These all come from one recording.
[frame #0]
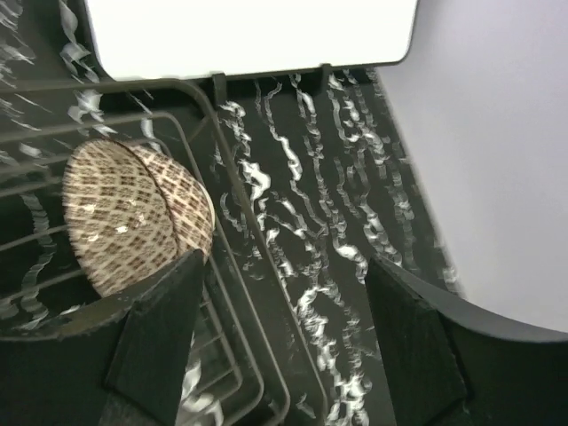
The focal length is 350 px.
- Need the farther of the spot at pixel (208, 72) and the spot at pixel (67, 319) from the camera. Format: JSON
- {"answer": "spot at pixel (208, 72)"}
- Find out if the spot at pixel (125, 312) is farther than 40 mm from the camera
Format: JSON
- {"answer": true}
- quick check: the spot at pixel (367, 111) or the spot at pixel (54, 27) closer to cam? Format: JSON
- {"answer": "spot at pixel (54, 27)"}
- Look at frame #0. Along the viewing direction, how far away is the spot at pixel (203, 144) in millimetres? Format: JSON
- {"answer_mm": 347}
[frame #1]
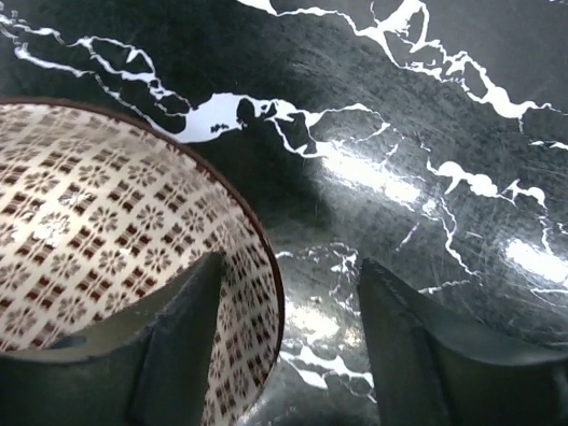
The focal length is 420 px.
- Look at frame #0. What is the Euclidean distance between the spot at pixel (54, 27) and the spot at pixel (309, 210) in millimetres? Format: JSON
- {"answer_mm": 292}
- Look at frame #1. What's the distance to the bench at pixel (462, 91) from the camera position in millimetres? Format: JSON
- {"answer_mm": 164}
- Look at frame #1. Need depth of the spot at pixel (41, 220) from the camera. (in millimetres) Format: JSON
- {"answer_mm": 151}
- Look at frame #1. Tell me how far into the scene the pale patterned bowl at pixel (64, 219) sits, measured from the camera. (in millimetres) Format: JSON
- {"answer_mm": 153}
